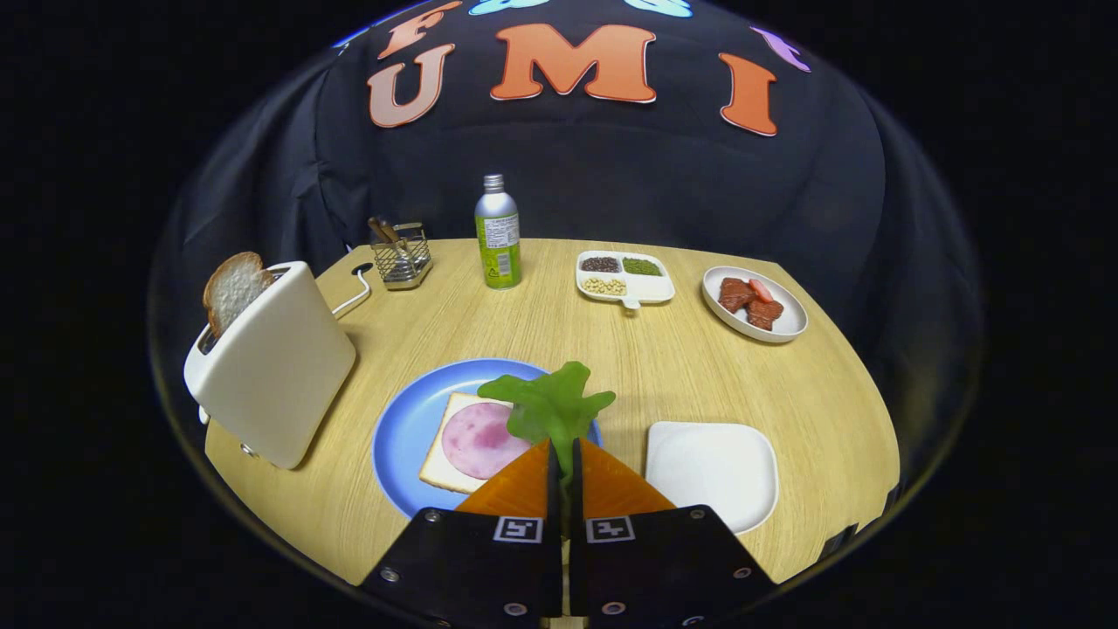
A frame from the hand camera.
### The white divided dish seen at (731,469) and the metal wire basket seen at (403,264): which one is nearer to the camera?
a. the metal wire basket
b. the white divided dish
b. the white divided dish

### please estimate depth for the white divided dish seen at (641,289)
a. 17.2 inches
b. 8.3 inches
a. 17.2 inches

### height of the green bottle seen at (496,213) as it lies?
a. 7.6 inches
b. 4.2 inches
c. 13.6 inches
a. 7.6 inches

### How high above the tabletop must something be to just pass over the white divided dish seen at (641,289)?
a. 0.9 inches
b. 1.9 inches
a. 0.9 inches

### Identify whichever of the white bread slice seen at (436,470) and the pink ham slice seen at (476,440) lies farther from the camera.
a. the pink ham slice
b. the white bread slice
a. the pink ham slice

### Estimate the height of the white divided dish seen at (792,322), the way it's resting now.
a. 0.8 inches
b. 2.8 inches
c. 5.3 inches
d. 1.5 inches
d. 1.5 inches

